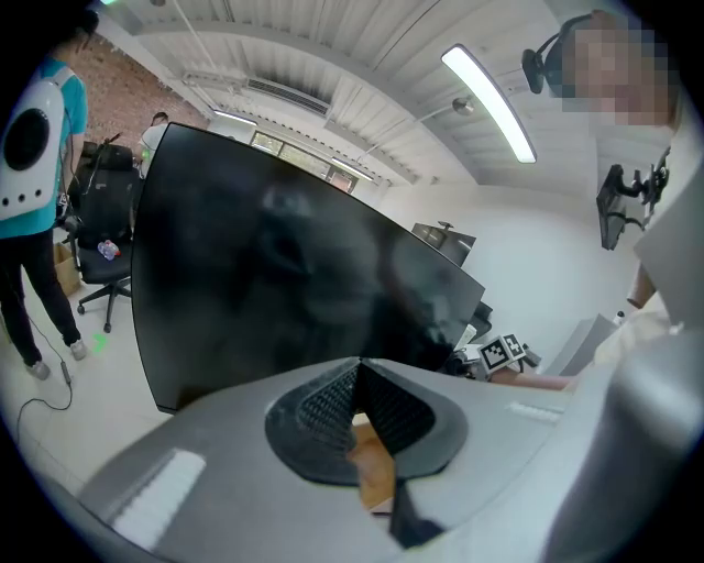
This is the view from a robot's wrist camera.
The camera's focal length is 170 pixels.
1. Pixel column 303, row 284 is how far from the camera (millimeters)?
Around 171mm
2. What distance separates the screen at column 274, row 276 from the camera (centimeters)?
Around 15.7cm
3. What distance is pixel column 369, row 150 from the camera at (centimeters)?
Around 285.6cm
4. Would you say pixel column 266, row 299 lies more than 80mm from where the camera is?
Yes
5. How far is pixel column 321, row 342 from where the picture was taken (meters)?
Around 0.203m
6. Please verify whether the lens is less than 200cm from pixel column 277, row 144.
No
